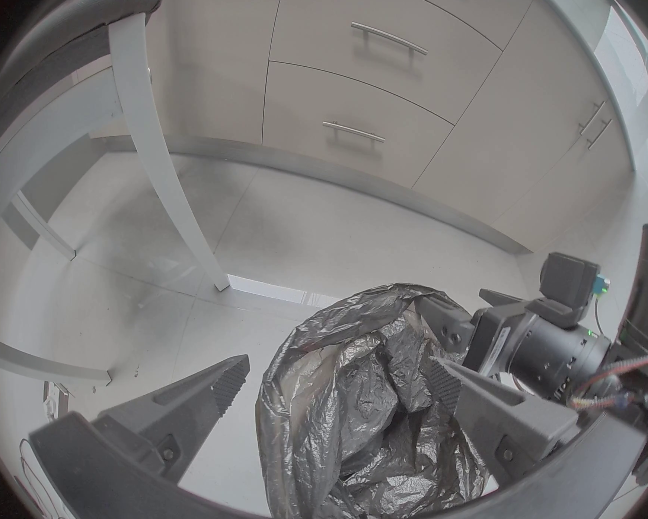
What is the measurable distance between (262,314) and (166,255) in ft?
0.895

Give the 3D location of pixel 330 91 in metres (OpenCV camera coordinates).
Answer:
(0.011, -0.373, 0.348)

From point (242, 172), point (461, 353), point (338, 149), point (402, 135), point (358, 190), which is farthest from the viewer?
point (358, 190)

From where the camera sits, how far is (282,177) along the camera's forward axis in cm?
59.3

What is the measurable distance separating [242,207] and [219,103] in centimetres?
28.5

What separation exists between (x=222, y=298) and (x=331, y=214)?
14.38 inches

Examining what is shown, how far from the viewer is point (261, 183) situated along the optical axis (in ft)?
1.828

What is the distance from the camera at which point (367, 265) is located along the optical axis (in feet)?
1.622

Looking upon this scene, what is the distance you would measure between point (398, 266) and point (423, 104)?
16.33 inches

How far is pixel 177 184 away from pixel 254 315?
0.911 ft

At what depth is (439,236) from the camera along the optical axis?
0.634 m

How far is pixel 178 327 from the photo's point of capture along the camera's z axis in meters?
0.316

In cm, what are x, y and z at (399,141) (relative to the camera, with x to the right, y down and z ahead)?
(18.8, -30.0, 42.1)

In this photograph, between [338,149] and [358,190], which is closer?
[338,149]

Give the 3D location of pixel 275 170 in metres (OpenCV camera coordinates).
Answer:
(-0.164, -0.297, 0.603)

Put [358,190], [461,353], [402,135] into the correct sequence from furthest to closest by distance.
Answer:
1. [358,190]
2. [402,135]
3. [461,353]

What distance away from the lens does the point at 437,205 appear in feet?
2.023

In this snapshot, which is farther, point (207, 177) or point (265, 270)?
point (207, 177)

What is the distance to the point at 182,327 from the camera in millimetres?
318

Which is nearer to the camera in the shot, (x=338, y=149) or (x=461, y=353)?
(x=461, y=353)

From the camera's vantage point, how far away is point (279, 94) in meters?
0.361

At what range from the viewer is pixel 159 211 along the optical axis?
1.411 ft

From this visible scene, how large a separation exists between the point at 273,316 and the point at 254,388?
0.143 m
